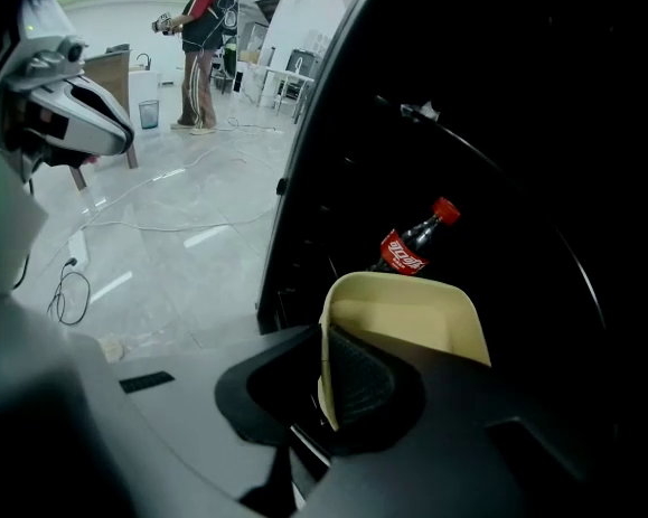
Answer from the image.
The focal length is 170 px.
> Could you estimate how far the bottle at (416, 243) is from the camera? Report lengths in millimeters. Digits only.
168
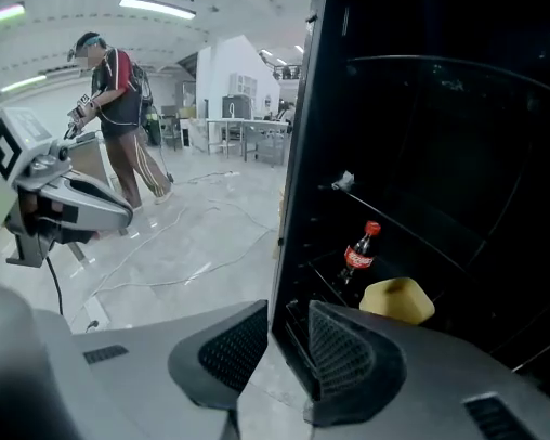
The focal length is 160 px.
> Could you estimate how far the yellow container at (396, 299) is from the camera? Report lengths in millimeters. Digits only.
295
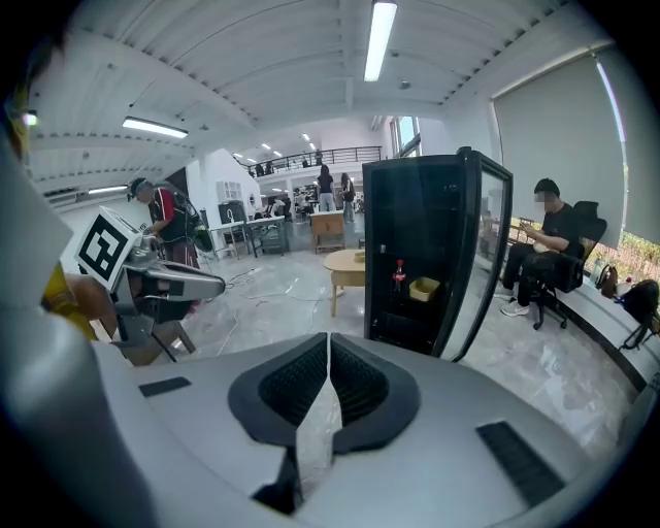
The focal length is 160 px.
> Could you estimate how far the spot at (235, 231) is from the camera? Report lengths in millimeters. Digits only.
3352
